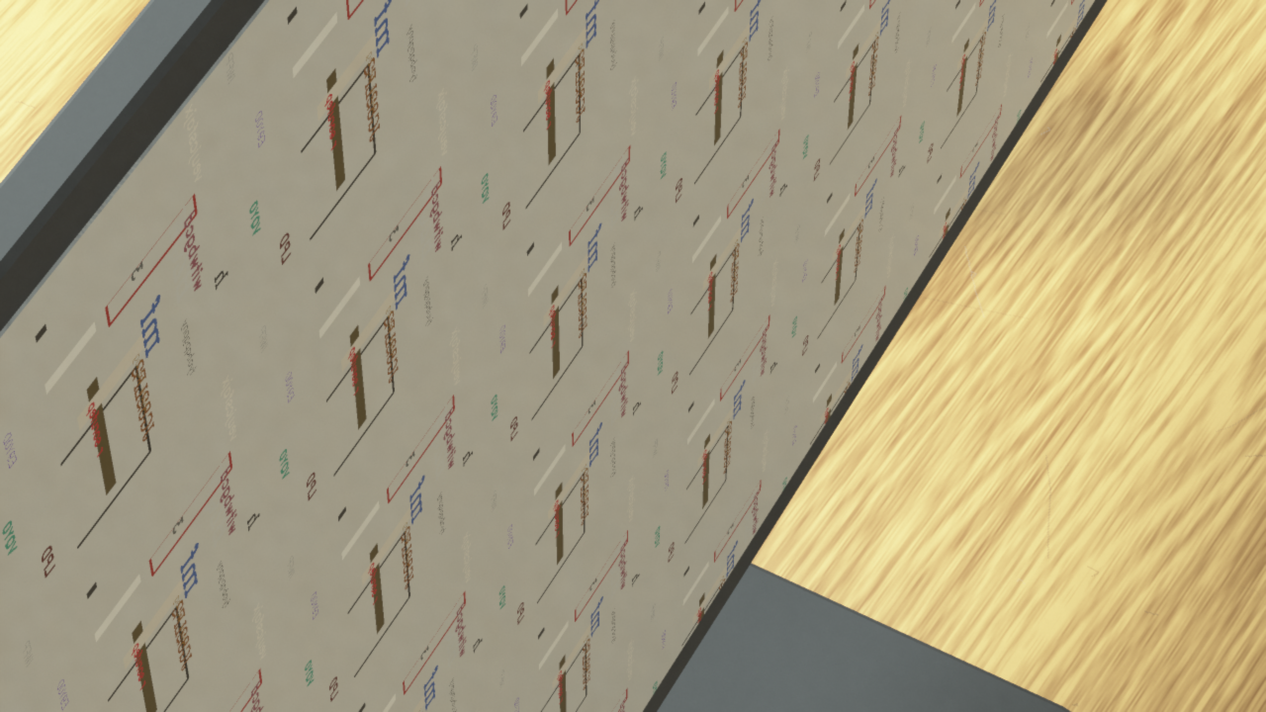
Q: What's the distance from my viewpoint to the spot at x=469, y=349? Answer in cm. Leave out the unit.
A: 61.6
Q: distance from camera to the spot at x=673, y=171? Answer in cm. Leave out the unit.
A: 67.5
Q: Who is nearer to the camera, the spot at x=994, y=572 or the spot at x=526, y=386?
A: spot at x=526, y=386
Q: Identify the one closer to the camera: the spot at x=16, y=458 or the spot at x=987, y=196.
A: spot at x=16, y=458
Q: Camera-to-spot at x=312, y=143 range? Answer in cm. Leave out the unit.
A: 52.5
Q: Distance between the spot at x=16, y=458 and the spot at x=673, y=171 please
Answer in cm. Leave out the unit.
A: 21.4
